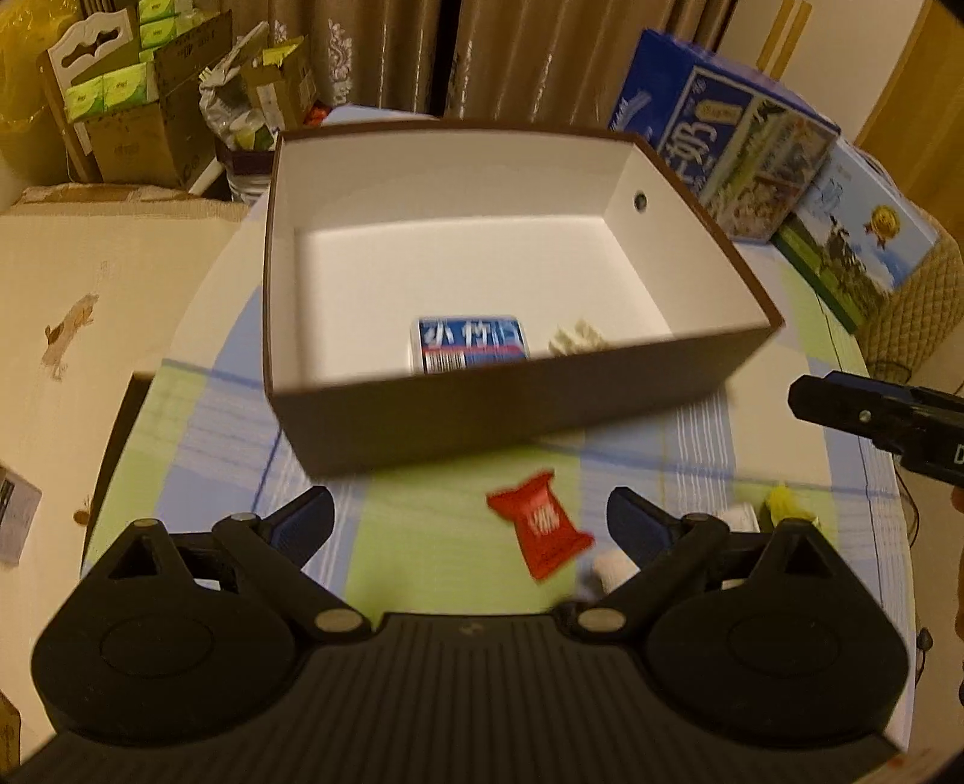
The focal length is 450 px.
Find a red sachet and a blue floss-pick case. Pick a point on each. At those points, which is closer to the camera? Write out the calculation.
Red sachet: pixel (538, 524), depth ≈ 27.2 cm
Blue floss-pick case: pixel (469, 342), depth ≈ 32.1 cm
Compare the depths: 27.2 < 32.1
Closer: red sachet
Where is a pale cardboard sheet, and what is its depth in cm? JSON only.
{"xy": [90, 314], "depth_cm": 61.8}
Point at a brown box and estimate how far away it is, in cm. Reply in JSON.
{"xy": [482, 415], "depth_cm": 25.8}
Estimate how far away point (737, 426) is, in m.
0.365
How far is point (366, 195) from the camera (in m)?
0.378
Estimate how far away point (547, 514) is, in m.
0.274
